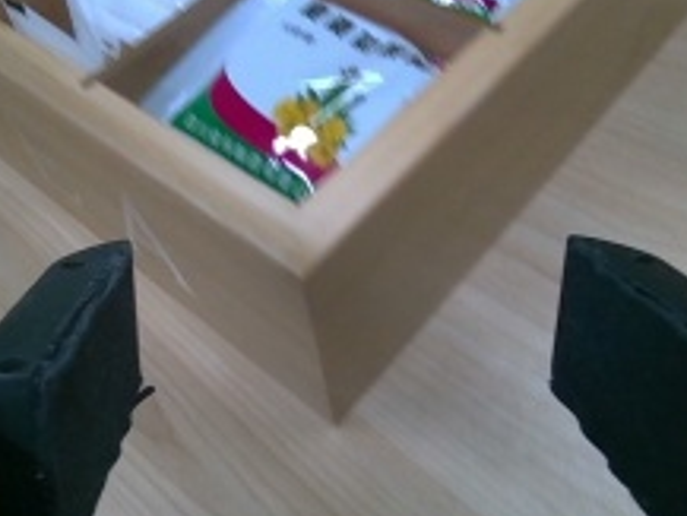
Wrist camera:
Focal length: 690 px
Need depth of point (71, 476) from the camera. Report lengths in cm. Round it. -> 7 cm
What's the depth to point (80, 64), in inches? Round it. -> 7 in
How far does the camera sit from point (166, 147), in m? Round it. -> 0.15 m
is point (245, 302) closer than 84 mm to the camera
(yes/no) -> no
